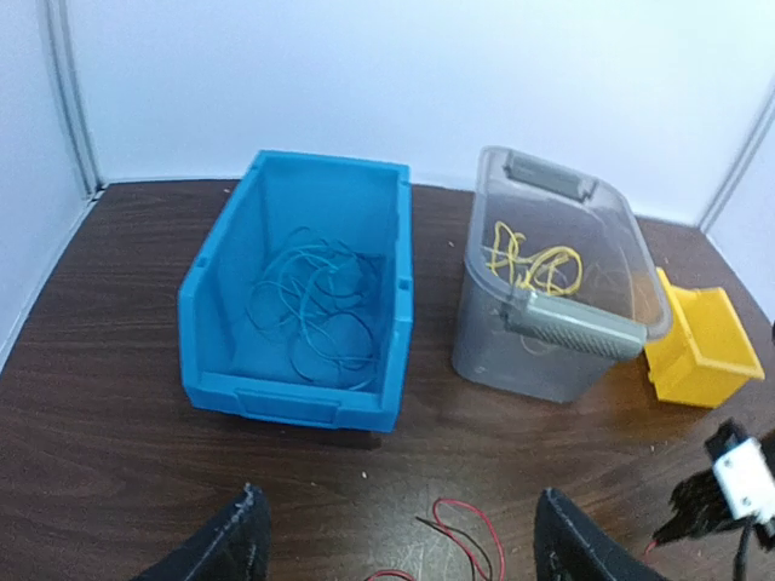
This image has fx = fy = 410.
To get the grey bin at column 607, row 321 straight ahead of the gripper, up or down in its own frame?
down
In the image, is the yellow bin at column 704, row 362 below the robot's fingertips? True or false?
false
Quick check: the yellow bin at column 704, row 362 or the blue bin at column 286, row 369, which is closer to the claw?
the blue bin
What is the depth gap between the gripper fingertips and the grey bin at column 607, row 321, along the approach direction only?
15.3 centimeters
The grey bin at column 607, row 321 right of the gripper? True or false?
true
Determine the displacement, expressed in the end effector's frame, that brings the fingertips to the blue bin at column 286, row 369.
10.0 centimeters to the left; 10.7 centimeters down; 22.3 centimeters forward
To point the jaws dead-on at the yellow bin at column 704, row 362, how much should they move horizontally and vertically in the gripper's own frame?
29.4 centimeters to the right; 9.7 centimeters down
